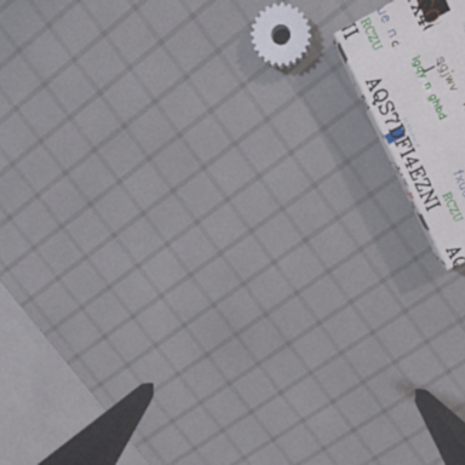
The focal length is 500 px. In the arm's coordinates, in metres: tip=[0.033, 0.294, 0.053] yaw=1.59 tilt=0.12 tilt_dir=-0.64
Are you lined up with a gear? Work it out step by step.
Gear: at (275, 23)
Spot straight below the gripper: (304, 280)
Gap right in the image ≈ -0.016 m
Gap up in the image ≈ 0.120 m
Image right, in the arm's axes = (cos(yaw), sin(yaw)) = (cos(1.59), sin(1.59)) = (-0.019, 1.000)
Image up, in the arm's axes = (-sin(yaw), cos(yaw)) = (-1.000, -0.019)
Move = gap right × image right + gap up × image up = -0.016 × (-0.019, 1.000) + 0.120 × (-1.000, -0.019) = (-0.120, -0.018) m
Target = tip + move = (0.033, 0.294) + (-0.120, -0.018) = (-0.087, 0.276) m
Length of the move = √((-0.120)² + (-0.018)²) = 0.121 m
Lined up (within 0.02 m)? 0.121 ≥ 0.02, so no
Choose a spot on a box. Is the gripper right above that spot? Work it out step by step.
Box: at (459, 122)
Spot straight below the gripper: (304, 280)
Gap right in the image ≈ 0.066 m
Gap up in the image ≈ 0.079 m
Image right, in the arm's axes = (cos(yaw), sin(yaw)) = (cos(1.59), sin(1.59)) = (-0.019, 1.000)
Image up, in the arm's axes = (-sin(yaw), cos(yaw)) = (-1.000, -0.019)
Move = gap right × image right + gap up × image up = 0.066 × (-0.019, 1.000) + 0.079 × (-1.000, -0.019) = (-0.080, 0.064) m
Target = tip + move = (0.033, 0.294) + (-0.080, 0.064) = (-0.047, 0.358) m
Length of the move = √((-0.080)² + 0.064²) = 0.102 m
Lined up (within 0.02 m)? 0.102 ≥ 0.02, so no
